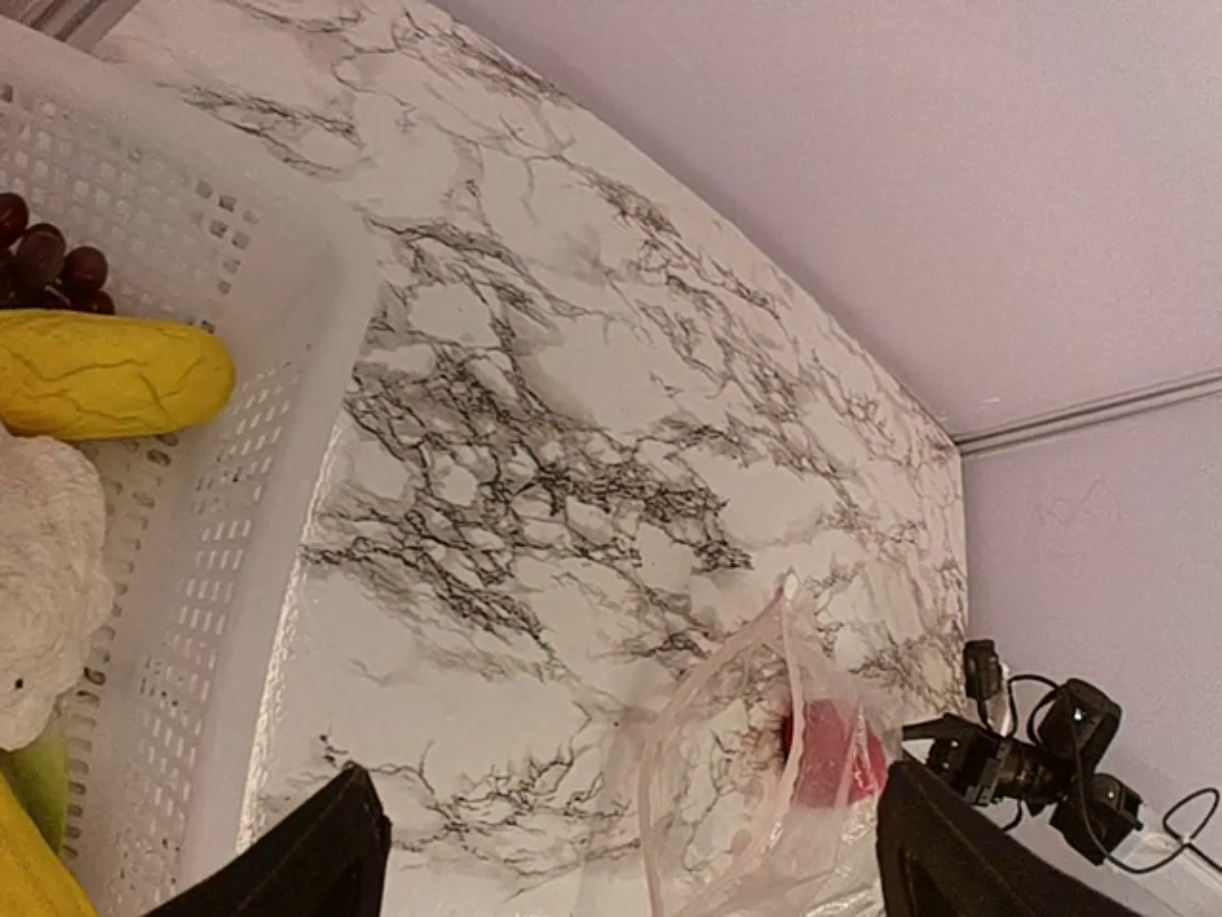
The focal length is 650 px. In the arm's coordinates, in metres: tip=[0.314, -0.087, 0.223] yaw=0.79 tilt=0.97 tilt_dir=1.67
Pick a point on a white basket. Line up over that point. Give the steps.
White basket: pixel (218, 237)
Where the gripper would land: (293, 691)
Offset right in the picture ≈ -0.067 m
Offset up in the picture ≈ 0.163 m
Picture right, in the arm's axes = (cos(yaw), sin(yaw)) = (cos(0.79), sin(0.79)) = (0.704, 0.710)
Picture up, in the arm's axes = (-sin(yaw), cos(yaw)) = (-0.710, 0.704)
Move = offset right × picture right + offset up × picture up = -0.067 × (0.704, 0.710) + 0.163 × (-0.710, 0.704) = (-0.163, 0.067) m
Target = tip + move = (0.314, -0.087) + (-0.163, 0.067) = (0.151, -0.020) m
Length of the move = √((-0.163)² + 0.067²) = 0.176 m
Lined up already (within 0.02 m)? 0.176 ≥ 0.02, so no
